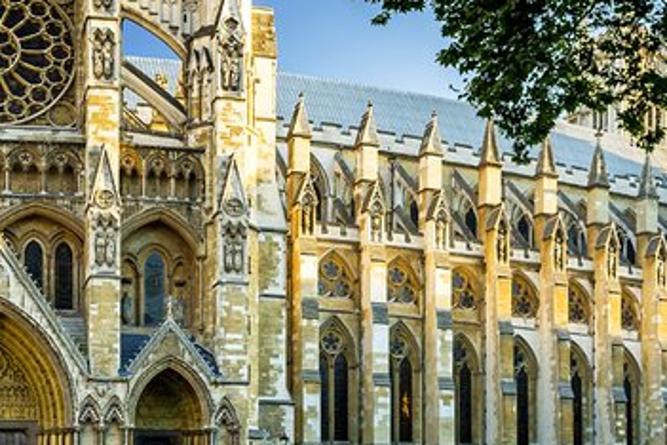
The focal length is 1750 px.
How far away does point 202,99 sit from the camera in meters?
59.5

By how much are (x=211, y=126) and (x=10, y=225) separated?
7.51 meters

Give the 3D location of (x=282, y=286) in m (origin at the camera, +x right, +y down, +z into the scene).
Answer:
(-1.81, 2.23, 61.50)

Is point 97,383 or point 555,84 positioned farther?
point 97,383

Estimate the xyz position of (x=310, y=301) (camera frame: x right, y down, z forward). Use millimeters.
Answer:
(-941, 3216, 71682)

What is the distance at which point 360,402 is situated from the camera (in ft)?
249

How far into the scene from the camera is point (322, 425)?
246 feet

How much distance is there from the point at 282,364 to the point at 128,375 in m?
6.85

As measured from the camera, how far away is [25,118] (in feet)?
191

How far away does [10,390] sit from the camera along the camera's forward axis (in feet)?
190

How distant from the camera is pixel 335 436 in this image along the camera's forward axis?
76086mm

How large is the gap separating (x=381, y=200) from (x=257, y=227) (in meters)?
17.3

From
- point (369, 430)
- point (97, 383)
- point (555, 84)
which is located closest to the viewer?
point (555, 84)

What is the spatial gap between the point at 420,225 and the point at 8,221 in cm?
2671

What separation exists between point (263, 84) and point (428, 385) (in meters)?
20.9

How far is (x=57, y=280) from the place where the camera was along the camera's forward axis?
193 ft

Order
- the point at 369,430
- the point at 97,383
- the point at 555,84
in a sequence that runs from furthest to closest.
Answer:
1. the point at 369,430
2. the point at 97,383
3. the point at 555,84

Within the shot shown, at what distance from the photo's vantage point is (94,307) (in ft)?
183

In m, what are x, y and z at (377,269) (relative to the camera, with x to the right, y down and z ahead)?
(1.87, 2.00, 75.75)

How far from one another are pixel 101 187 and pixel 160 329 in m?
5.06

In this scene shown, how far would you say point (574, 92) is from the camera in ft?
82.5

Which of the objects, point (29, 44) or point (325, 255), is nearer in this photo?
point (29, 44)

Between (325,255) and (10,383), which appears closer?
(10,383)
